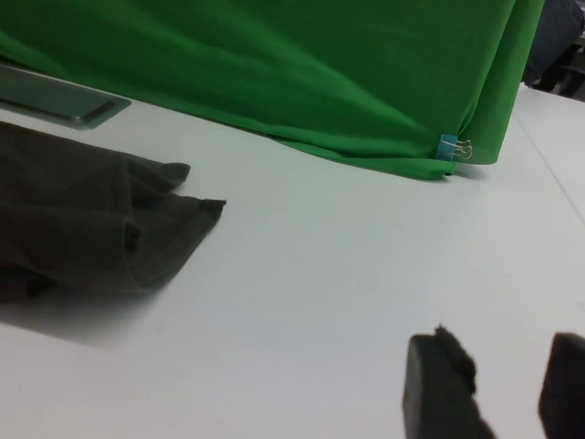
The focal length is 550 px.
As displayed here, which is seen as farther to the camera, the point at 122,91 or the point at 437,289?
the point at 122,91

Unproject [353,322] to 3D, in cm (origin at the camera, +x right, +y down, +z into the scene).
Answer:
(4.5, 7.5, 40.0)

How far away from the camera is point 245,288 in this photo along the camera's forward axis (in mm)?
410

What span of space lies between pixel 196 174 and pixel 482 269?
0.290 metres

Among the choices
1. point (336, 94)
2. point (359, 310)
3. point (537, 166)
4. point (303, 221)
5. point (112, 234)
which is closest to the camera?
point (112, 234)

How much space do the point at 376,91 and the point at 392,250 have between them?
0.234m

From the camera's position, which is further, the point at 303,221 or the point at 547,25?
the point at 547,25

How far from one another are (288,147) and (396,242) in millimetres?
213

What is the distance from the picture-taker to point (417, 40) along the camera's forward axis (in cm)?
61.9

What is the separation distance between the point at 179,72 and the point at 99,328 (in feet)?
1.365

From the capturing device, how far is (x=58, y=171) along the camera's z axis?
474 mm

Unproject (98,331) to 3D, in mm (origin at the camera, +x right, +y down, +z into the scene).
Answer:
(-120, 69, 341)

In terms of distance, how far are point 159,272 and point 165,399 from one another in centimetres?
10.6

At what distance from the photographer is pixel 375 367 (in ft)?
1.196

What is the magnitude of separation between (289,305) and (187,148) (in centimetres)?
26.9

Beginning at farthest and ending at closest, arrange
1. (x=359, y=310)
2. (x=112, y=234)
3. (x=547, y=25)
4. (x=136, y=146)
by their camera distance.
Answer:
(x=547, y=25) > (x=136, y=146) > (x=359, y=310) > (x=112, y=234)

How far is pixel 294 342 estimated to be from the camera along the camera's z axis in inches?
14.50

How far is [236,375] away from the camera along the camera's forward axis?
0.332m

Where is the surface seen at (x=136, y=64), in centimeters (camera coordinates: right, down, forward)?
(-19.1, -18.9, 68.1)

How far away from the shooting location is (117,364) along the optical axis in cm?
32.1

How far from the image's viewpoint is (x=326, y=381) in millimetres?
344

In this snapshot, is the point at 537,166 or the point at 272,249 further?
the point at 537,166

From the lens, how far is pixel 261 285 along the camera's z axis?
417mm
